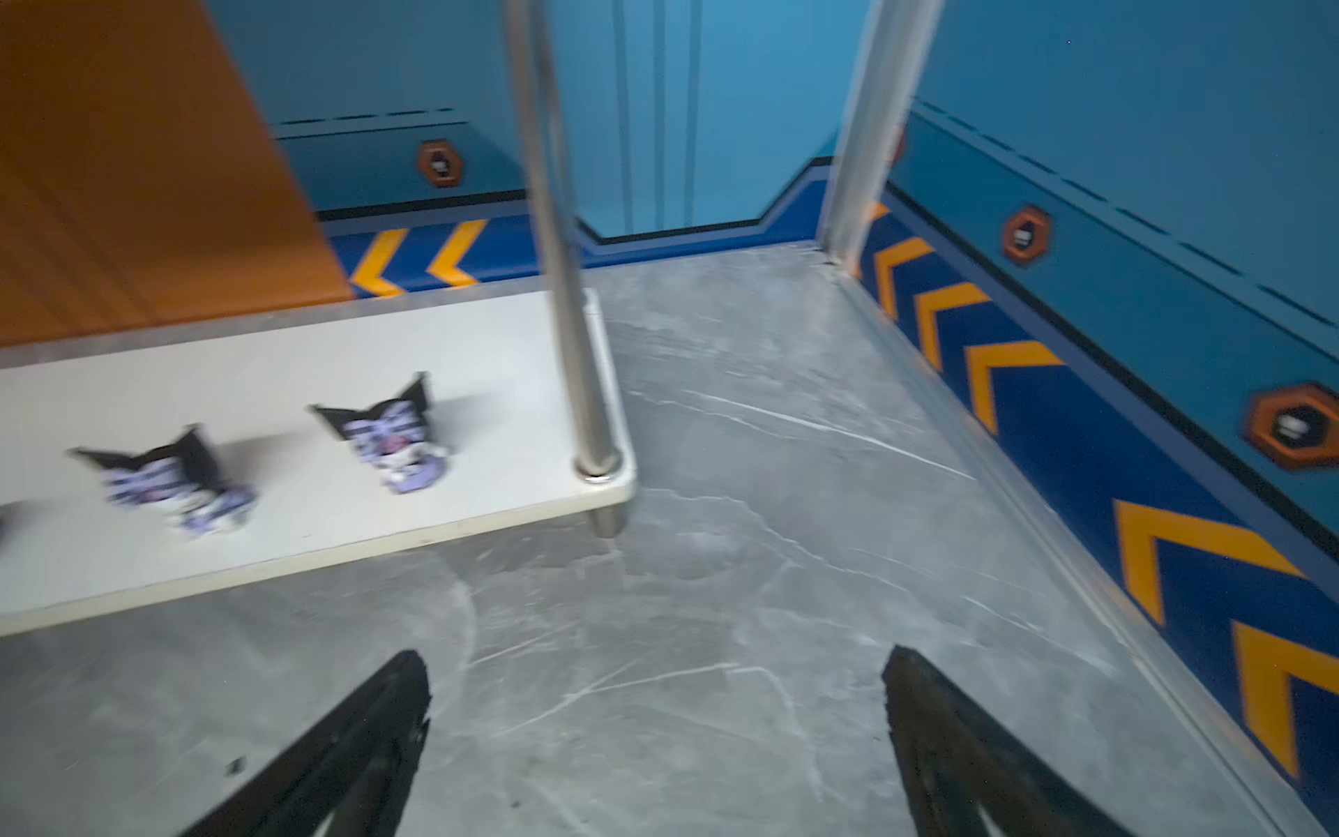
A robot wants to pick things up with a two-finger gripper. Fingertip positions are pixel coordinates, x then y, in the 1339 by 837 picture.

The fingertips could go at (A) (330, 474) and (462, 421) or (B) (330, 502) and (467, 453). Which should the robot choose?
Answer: A

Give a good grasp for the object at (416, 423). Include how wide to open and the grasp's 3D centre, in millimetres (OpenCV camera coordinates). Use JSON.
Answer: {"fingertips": [[328, 468], [457, 418]], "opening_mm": 64, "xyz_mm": [-136, 19, 247]}

